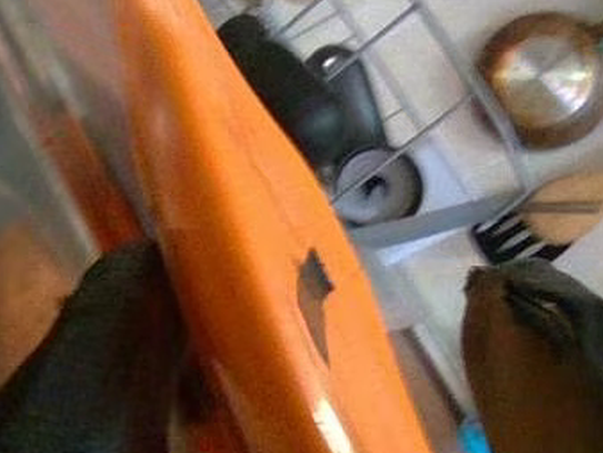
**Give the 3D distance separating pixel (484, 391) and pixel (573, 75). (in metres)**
About 0.751 metres

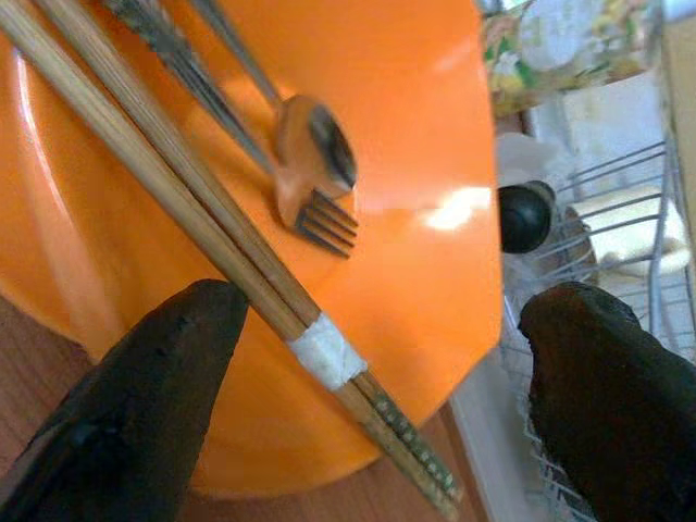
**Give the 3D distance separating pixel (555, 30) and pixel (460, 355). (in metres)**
About 0.286 metres

